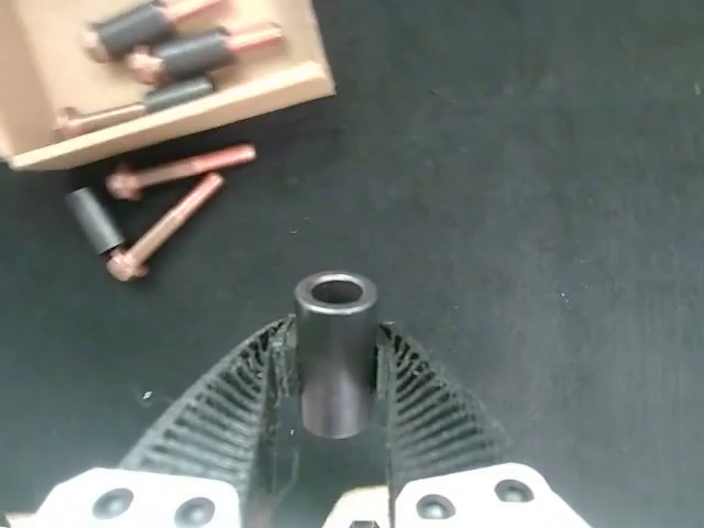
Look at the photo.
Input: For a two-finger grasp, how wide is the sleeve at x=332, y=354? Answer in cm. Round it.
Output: That'd be about 2 cm.
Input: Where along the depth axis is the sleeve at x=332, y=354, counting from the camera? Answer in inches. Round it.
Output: The sleeve at x=332, y=354 sits about 5 in away.
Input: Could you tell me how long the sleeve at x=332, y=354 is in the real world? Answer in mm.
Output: I'd put the sleeve at x=332, y=354 at 42 mm.
